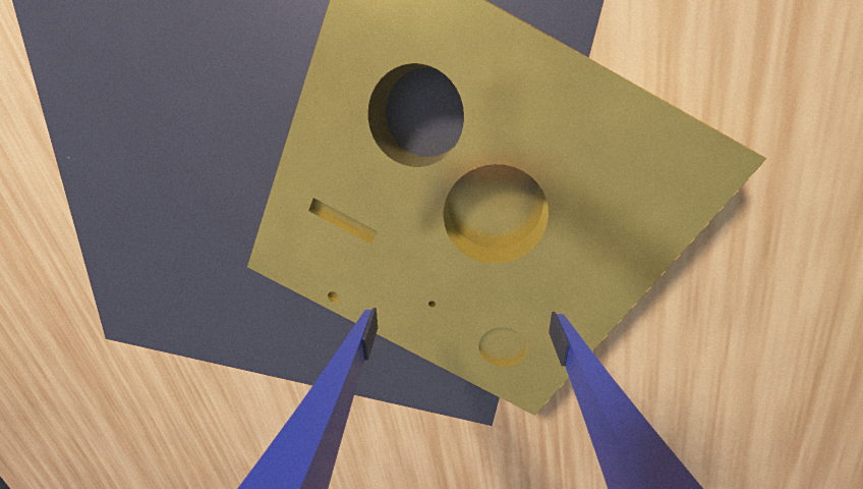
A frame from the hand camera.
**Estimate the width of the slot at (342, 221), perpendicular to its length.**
0.9 centimetres

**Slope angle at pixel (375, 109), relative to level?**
90 degrees

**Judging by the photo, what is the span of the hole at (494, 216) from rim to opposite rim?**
5.3 centimetres

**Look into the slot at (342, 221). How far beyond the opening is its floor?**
0.6 centimetres

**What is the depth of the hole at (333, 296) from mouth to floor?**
0.4 centimetres

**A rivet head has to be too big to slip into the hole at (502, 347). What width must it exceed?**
2.8 centimetres

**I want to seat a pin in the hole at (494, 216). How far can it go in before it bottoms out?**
2.2 centimetres

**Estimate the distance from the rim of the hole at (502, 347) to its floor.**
0.4 centimetres

